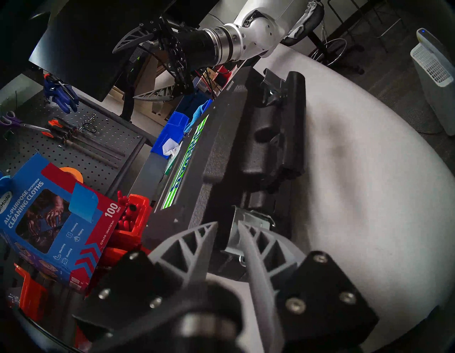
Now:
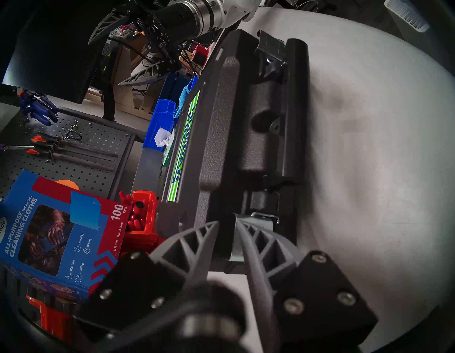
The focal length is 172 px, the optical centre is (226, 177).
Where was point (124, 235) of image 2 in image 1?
[113, 233]
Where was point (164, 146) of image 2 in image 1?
[170, 155]
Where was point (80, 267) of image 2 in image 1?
[68, 251]
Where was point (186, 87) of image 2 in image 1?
[201, 106]
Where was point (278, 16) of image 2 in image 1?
[294, 59]
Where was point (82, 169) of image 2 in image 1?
[90, 161]
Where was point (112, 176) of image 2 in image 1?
[115, 174]
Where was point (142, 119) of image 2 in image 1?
[157, 123]
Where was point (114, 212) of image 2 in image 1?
[108, 210]
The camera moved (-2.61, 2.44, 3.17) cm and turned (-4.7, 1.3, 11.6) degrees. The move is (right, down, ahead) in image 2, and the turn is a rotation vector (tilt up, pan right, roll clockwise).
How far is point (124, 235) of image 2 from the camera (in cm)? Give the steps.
Same point in image 1: (113, 233)
Lens distortion: too large to triangulate
Depth by eye ≈ 30.9 cm
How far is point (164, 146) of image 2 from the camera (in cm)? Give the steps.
Same point in image 1: (170, 155)
Lens distortion: small
With the camera's turn undone = (170, 155) rotated by (4.7, -1.3, -11.6) degrees = (160, 153)
Parallax in y = 153 - 146 = 7 px, too small to triangulate
Depth by eye ≈ 68.4 cm
